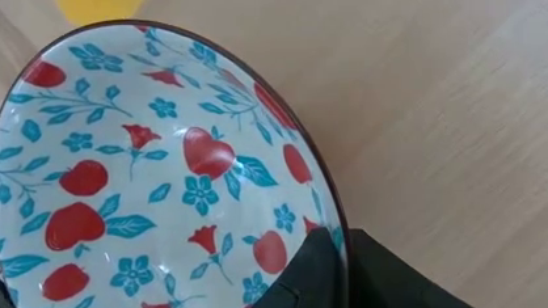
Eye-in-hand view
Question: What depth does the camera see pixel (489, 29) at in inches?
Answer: ~5.2 inches.

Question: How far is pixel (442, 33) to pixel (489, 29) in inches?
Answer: ~0.6 inches.

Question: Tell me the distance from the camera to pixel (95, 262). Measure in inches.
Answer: ~6.0 inches.

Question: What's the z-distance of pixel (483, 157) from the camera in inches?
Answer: ~5.4 inches.

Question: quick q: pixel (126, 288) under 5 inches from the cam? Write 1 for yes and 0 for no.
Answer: 0

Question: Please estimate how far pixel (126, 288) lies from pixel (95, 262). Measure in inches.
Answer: ~0.6 inches.

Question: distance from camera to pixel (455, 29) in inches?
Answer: ~5.3 inches.

